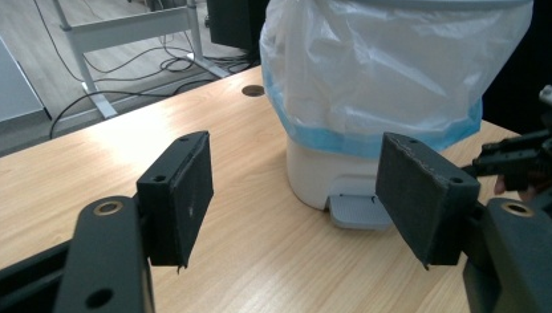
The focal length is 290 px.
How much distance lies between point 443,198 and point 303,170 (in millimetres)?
259

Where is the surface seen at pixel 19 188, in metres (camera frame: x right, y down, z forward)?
(-0.328, 0.042, 0.367)

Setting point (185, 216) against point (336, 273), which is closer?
point (185, 216)

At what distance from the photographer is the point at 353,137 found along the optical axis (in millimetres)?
254

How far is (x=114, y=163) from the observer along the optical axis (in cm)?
40.9

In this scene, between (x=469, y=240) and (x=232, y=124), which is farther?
(x=232, y=124)

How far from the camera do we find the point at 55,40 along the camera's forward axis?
2360 mm

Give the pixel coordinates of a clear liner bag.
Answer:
(388, 70)

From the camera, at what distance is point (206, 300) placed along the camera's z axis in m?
0.271

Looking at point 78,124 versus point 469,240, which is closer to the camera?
point 469,240

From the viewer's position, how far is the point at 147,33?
1.819 metres

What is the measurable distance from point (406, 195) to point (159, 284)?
27.0 centimetres

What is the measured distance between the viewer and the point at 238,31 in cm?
197.5

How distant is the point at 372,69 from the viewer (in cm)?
20.7

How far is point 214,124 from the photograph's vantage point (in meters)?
0.492

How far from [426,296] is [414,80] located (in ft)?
0.696

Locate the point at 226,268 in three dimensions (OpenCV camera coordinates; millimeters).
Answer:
(-51, 116, 296)

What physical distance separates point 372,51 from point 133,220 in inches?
7.51
